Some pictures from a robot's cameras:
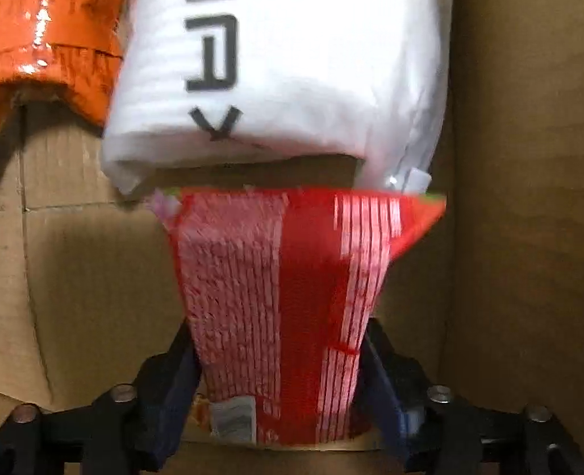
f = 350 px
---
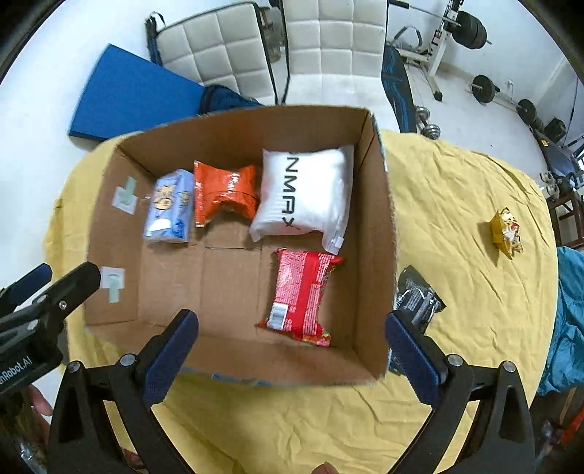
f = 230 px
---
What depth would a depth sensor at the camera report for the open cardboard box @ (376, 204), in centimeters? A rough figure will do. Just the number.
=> 20
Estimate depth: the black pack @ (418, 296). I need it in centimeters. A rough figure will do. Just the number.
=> 24
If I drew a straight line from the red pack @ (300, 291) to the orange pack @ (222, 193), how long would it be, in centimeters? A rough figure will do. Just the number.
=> 14
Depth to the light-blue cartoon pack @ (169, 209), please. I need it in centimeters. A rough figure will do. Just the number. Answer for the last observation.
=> 26
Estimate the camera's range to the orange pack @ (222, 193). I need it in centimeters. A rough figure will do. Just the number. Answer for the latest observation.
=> 25
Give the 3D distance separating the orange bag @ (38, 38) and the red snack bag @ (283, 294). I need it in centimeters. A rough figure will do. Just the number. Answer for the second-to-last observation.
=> 11
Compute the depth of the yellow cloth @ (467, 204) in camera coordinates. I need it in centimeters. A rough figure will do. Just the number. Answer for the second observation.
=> 27
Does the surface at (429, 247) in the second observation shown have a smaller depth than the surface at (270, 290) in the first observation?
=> no
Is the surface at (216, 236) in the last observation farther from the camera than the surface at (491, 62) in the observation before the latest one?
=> yes
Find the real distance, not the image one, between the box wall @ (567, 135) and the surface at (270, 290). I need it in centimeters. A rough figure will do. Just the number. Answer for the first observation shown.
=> 8
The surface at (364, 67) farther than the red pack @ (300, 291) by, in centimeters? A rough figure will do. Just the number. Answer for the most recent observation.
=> 43
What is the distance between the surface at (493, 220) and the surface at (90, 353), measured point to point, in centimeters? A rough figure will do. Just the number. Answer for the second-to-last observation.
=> 16
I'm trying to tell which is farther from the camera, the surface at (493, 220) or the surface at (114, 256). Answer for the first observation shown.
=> surface at (114, 256)
